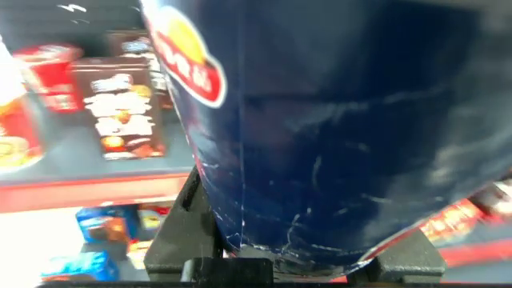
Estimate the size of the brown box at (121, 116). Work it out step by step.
Physical size ~ 14.7 cm
Opposite edges: (106, 57), (133, 158)
Size in the image = sqrt((133 - 106)**2 + (158 - 57)**2) = 105 px
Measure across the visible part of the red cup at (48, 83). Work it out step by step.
Physical size ~ 12.1 cm
Opposite edges: (47, 44), (49, 108)
Size in the image = sqrt((49 - 47)**2 + (108 - 44)**2) = 64 px
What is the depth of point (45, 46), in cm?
48.9
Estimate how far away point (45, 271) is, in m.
0.564
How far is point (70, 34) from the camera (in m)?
0.531
